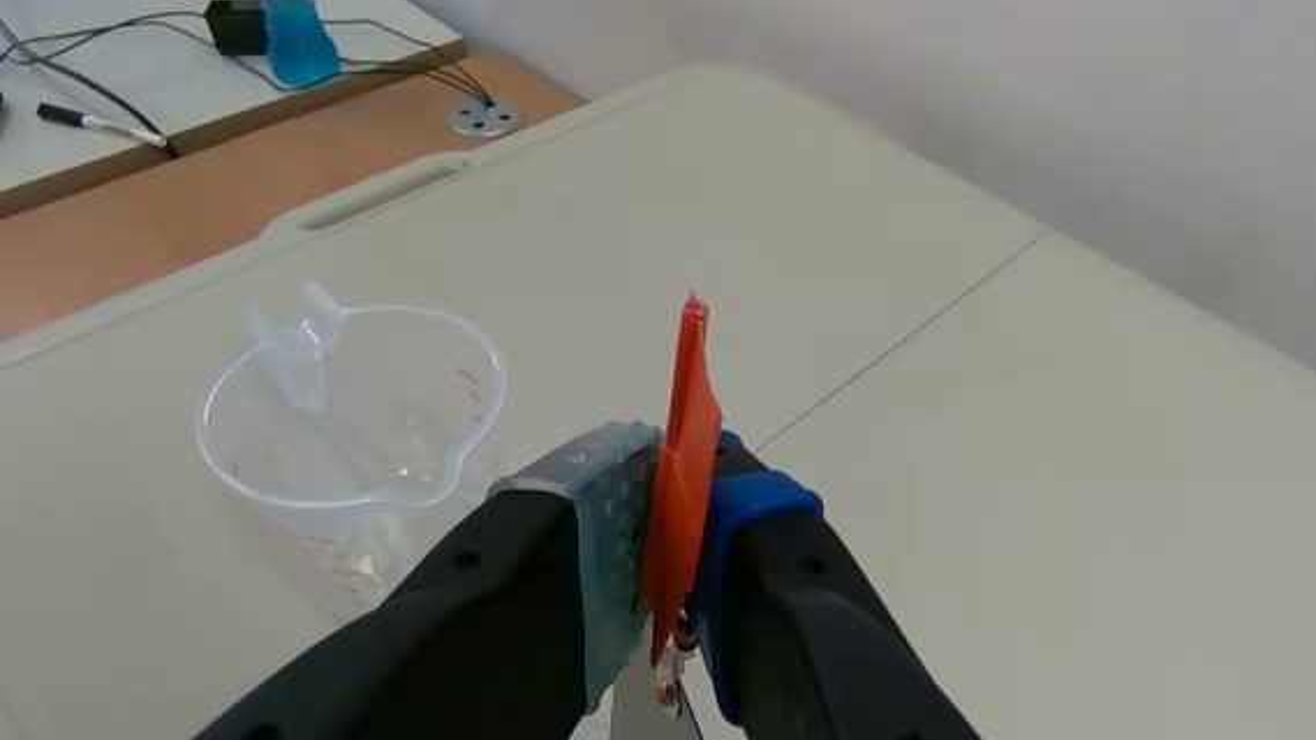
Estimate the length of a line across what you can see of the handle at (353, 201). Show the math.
Physical size: about 12.4 cm
Edges: (265, 238), (464, 156)
Apparent size = sqrt((464 - 265)^2 + (238 - 156)^2) = 215 px
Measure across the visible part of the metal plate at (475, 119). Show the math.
Physical size: about 7.5 cm
Edges: (449, 119), (521, 119)
Apparent size = 521 - 449 = 72 px
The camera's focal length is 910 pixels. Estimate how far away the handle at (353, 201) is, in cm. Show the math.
Distance from the camera = focal length * physical size / apparent size = 910 * 12.4 / 215 = 52.5 cm
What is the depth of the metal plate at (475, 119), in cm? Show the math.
Distance from the camera = focal length * physical size / apparent size = 910 * 7.5 / 72 = 94.8 cm
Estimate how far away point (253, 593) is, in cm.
34.2
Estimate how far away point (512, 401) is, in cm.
41.7
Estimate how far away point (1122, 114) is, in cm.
61.5
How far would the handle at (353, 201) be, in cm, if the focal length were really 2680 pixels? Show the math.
Distance from the camera = focal length * physical size / apparent size = 2680 * 12.4 / 215 = 154.6 cm
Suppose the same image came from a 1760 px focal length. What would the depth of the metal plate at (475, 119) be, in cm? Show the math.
Distance from the camera = focal length * physical size / apparent size = 1760 * 7.5 / 72 = 183.3 cm
